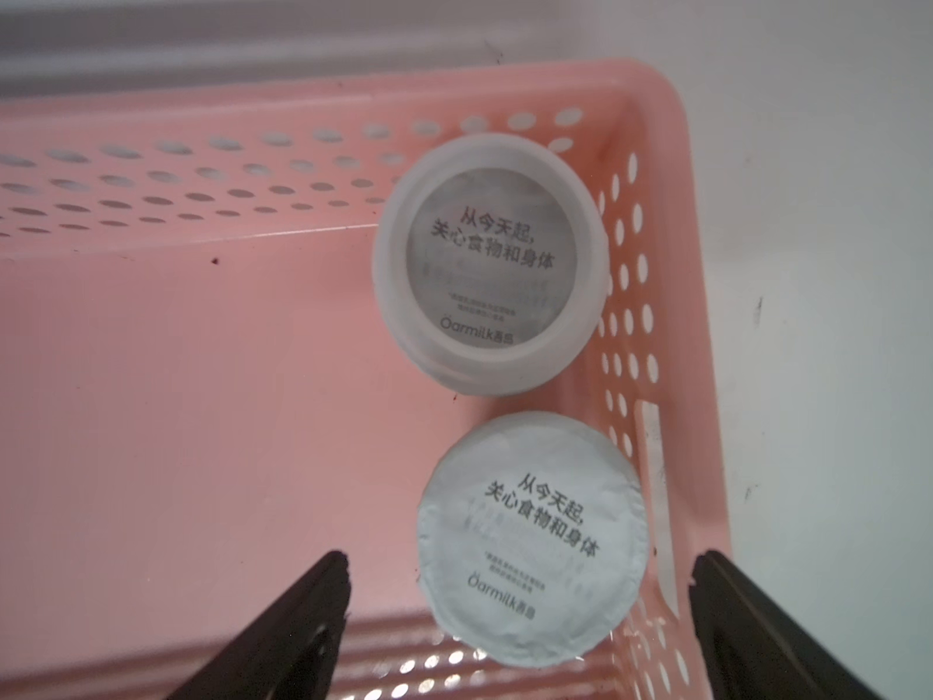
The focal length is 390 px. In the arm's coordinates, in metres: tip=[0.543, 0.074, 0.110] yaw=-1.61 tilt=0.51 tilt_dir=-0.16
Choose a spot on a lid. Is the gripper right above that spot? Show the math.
Lid: pixel (532, 514)
Spot straight below the gripper: (517, 545)
Offset right in the image ≈ 0.004 m
Offset up in the image ≈ 0.007 m
Image right, in the arm's axes = (cos(yaw), sin(yaw)) = (cos(-1.61), sin(-1.61)) = (-0.039, -0.999)
Image up, in the arm's axes = (-sin(yaw), cos(yaw)) = (0.999, -0.039)
Move = offset right × image right + offset up × image up = 0.004 × (-0.039, -0.999) + 0.007 × (0.999, -0.039) = (0.007, -0.004) m
Target = tip + move = (0.543, 0.074) + (0.007, -0.004) = (0.550, 0.070) m
Distance to move = √(0.007² + (-0.004)²) = 0.008 m
Lined up (within 0.02 m)? 0.008 < 0.02, so yes
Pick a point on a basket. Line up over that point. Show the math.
Basket: pixel (205, 429)
Spot straight below the gripper: (517, 545)
Offset right in the image ≈ -0.136 m
Offset up in the image ≈ 0.018 m
Image right, in the arm's axes = (cos(yaw), sin(yaw)) = (cos(-1.61), sin(-1.61)) = (-0.039, -0.999)
Image up, in the arm's axes = (-sin(yaw), cos(yaw)) = (0.999, -0.039)
Move = offset right × image right + offset up × image up = -0.136 × (-0.039, -0.999) + 0.018 × (0.999, -0.039) = (0.023, 0.135) m
Target = tip + move = (0.543, 0.074) + (0.023, 0.135) = (0.566, 0.209) m
Distance to move = √(0.023² + 0.135²) = 0.137 m
Lined up to begin with (within 0.02 m)? 0.137 ≥ 0.02, so no
